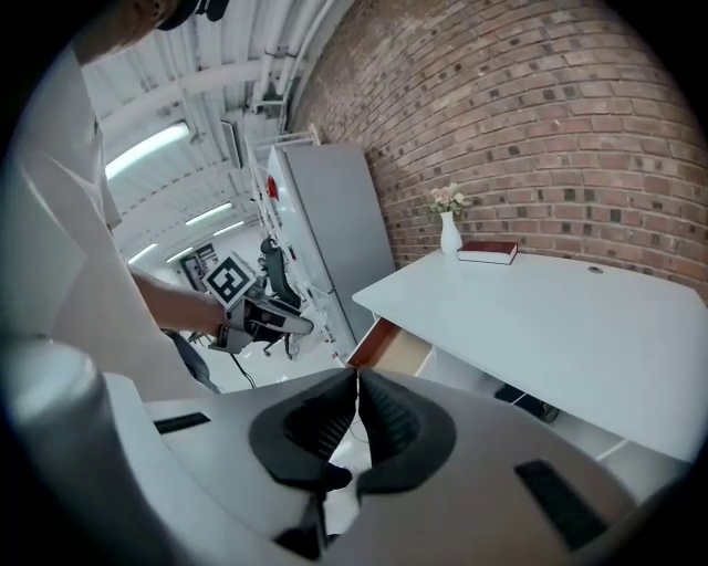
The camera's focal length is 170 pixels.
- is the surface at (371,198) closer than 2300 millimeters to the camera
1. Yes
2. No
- 1.
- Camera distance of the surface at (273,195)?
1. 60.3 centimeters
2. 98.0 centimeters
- 2.
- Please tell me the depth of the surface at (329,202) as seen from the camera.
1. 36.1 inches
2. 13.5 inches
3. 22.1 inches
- 1.
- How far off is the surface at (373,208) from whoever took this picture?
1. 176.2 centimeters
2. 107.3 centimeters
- 2.
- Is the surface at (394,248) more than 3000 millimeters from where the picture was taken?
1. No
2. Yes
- 1.
